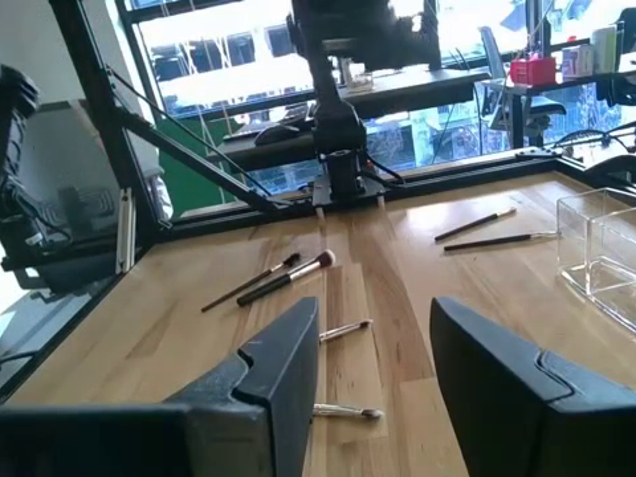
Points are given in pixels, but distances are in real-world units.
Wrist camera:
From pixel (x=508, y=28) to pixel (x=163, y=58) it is 2.6 meters.
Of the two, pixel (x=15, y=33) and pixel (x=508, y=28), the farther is pixel (x=508, y=28).
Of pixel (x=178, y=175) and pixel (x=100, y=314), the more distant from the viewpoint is pixel (x=178, y=175).
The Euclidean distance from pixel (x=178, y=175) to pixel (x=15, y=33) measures 1.4 meters.
